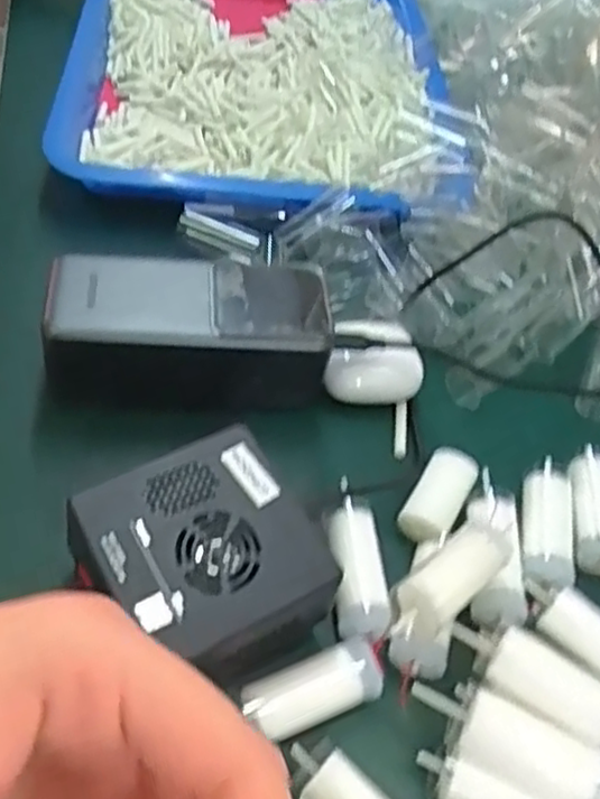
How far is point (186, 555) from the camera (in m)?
0.262
